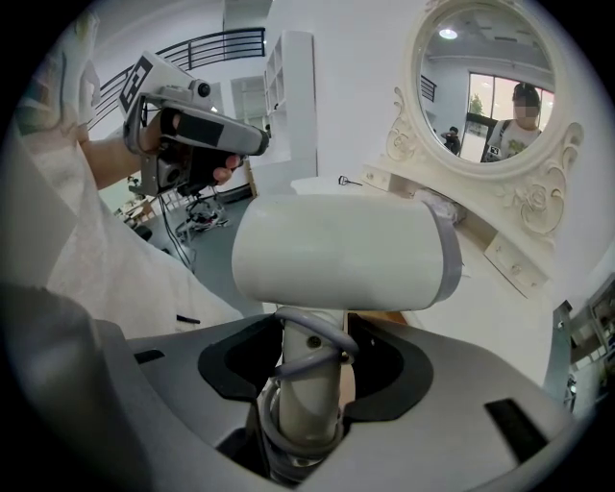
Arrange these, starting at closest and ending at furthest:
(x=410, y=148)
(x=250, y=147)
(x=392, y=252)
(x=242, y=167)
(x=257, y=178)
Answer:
(x=392, y=252) < (x=250, y=147) < (x=410, y=148) < (x=257, y=178) < (x=242, y=167)

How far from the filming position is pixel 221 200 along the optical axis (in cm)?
229.6

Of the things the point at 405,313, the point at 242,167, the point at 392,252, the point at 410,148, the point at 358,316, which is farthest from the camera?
the point at 242,167

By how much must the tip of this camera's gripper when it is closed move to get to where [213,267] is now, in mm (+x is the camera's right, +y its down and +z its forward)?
(-970, 184, 1174)

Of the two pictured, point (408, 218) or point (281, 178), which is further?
point (281, 178)

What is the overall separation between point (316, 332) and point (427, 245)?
7.1 cm

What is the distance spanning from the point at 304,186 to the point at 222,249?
1336mm

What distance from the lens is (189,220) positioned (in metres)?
1.711

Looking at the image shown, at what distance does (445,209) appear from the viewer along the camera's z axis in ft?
1.063

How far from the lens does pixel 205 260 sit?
135.0cm

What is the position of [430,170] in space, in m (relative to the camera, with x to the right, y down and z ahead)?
(0.423, -0.263, 0.402)

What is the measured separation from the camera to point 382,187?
0.520 m

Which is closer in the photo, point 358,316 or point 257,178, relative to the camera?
point 358,316

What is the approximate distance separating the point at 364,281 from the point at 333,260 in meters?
0.017

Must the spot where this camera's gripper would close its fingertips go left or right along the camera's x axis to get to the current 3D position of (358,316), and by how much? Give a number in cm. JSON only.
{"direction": "right", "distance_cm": 3.8}

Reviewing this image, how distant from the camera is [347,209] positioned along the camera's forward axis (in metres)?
0.073

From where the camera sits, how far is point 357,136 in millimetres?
684

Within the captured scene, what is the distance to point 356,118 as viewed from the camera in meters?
0.641

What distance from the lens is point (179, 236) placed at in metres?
1.622

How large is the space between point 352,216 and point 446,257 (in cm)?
5.2

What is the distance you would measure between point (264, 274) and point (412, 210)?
85 mm

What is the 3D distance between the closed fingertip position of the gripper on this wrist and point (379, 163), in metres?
0.596

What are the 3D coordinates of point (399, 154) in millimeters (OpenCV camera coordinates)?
(364, -374, 496)

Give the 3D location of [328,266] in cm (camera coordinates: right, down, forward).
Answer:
(0.7, 1.0, 6.5)

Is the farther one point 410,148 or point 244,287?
point 410,148

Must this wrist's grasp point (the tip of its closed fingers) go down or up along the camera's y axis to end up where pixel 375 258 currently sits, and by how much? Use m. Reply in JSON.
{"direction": "up", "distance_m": 0.047}

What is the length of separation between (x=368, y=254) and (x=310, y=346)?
0.200 ft
